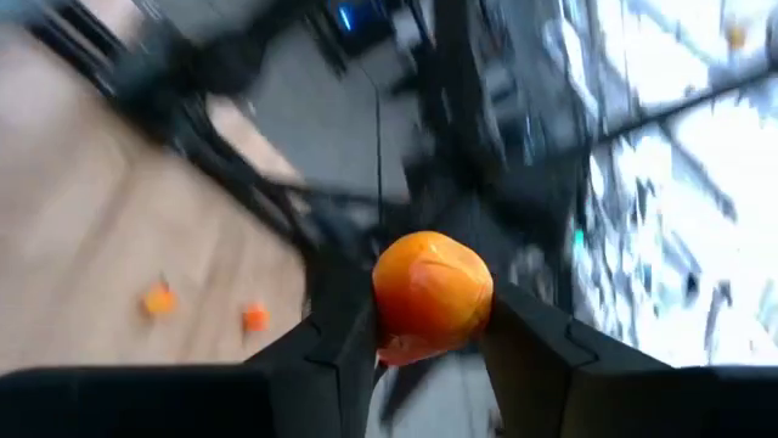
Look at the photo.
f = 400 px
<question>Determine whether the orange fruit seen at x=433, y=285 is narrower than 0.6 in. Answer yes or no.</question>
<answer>no</answer>
